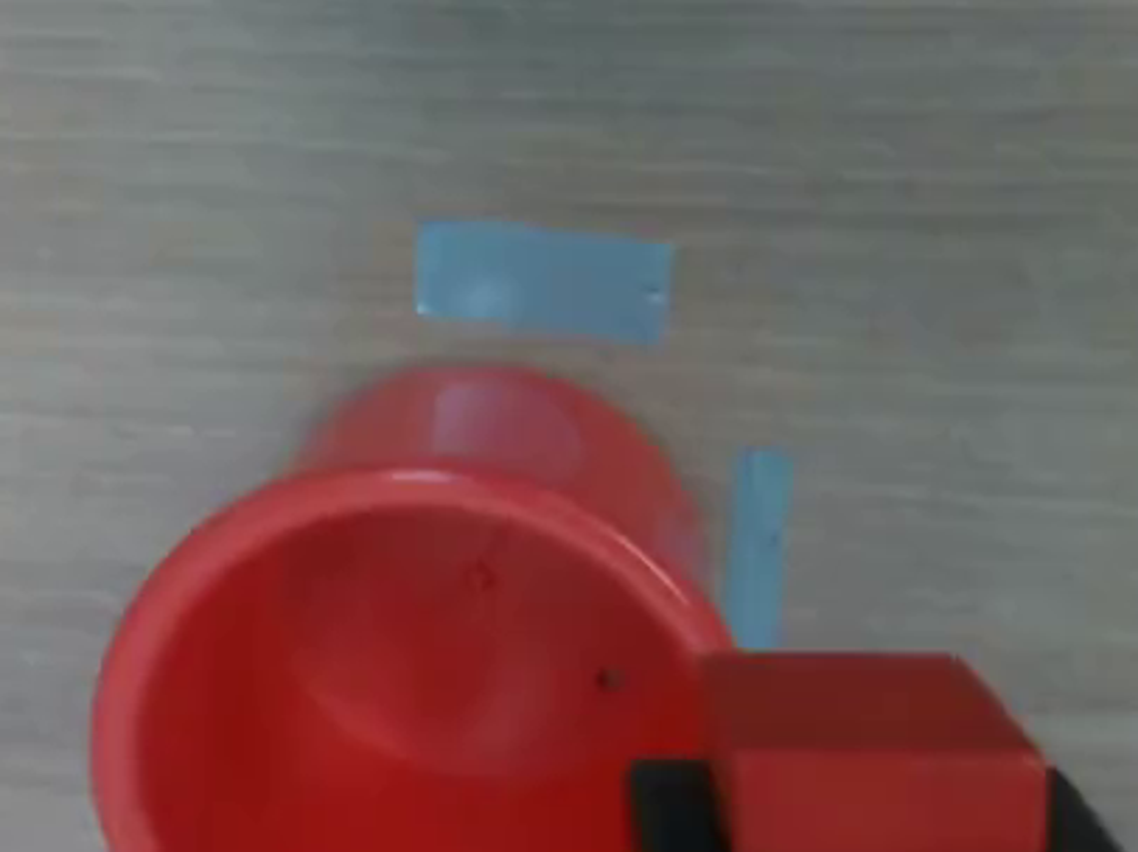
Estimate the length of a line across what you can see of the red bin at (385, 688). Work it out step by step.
Real span ≈ 8.3 cm
Edge pixels: (107, 653), (704, 653)
Span in pixels = 704 - 107 = 597 px
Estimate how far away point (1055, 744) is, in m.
0.308
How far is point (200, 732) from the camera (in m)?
0.260
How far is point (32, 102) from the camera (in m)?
0.296
